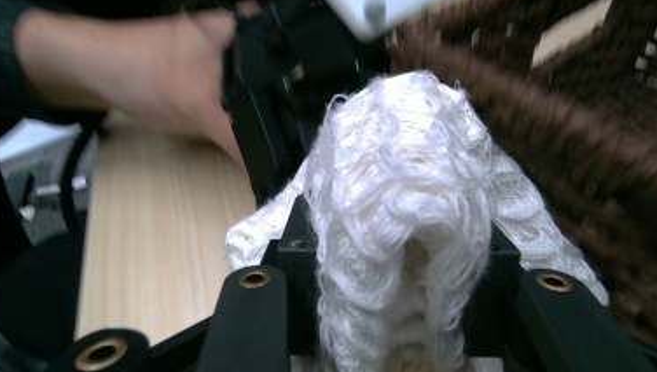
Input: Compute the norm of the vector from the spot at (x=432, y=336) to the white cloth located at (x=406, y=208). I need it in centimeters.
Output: Straight line: 2.9 cm.
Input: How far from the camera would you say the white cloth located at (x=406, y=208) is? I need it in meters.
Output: Somewhere near 0.065 m.
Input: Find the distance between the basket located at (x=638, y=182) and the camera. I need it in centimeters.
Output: The basket located at (x=638, y=182) sits about 7.1 cm away.
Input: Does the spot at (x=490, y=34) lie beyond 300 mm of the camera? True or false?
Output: False.
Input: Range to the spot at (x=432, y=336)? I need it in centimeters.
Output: It's 7.5 cm away.
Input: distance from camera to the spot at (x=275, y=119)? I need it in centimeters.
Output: The depth is 15.4 cm.
